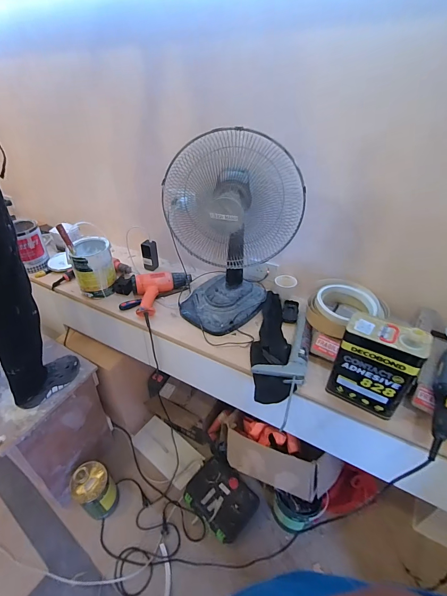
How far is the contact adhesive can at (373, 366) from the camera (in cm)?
79.5
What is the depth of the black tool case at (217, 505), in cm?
136.6
